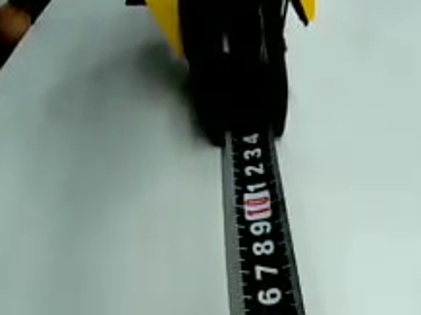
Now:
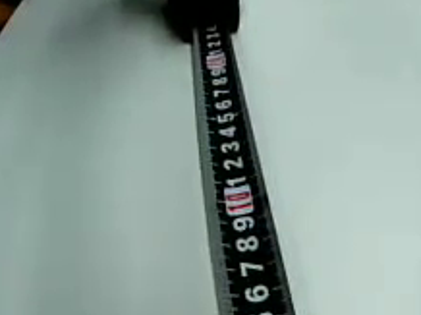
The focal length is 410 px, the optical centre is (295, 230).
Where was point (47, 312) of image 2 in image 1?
out of view
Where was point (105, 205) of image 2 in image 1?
out of view
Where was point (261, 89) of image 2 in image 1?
[315, 243]
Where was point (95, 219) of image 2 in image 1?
out of view
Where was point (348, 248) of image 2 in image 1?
out of view
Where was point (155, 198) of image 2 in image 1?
out of view
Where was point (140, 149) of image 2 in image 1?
out of view
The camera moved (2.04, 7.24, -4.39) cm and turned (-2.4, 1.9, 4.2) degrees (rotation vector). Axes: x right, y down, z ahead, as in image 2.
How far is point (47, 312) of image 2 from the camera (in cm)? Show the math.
Match in image 1: out of view, so can't triangulate
Depth: about 15.0 cm
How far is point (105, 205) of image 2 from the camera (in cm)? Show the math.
Match in image 1: out of view, so can't triangulate
Depth: about 17.6 cm
